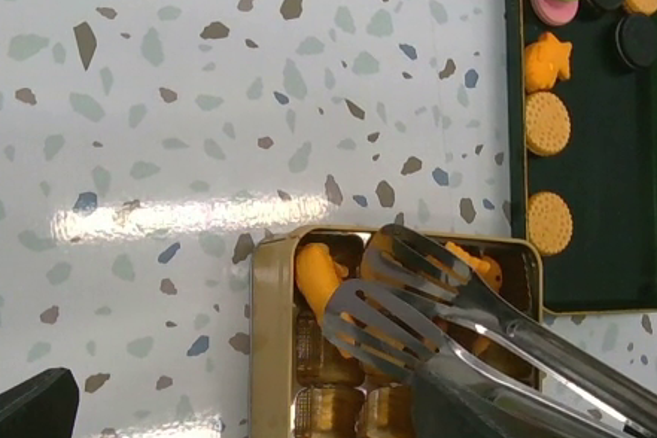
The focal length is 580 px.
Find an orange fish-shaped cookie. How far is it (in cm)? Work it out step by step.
Pixel: (547, 55)
Opposite edges: (548, 33), (548, 90)
Size in the image = 90 − 33 = 57 px
Actual size ≈ 4.3 cm
Distance = focal length × actual size ÷ size in the image = 580 × 4.3 ÷ 57 = 43.8 cm
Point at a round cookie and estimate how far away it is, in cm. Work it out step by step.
Pixel: (550, 215)
Opposite edges: (550, 192), (550, 255)
Size in the image = 255 − 192 = 63 px
Actual size ≈ 4.7 cm
Distance = focal length × actual size ÷ size in the image = 580 × 4.7 ÷ 63 = 43.3 cm
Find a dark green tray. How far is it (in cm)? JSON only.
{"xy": [619, 173], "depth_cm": 48.6}
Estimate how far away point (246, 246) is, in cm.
35.8
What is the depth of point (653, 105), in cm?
50.0
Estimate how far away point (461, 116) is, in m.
0.425
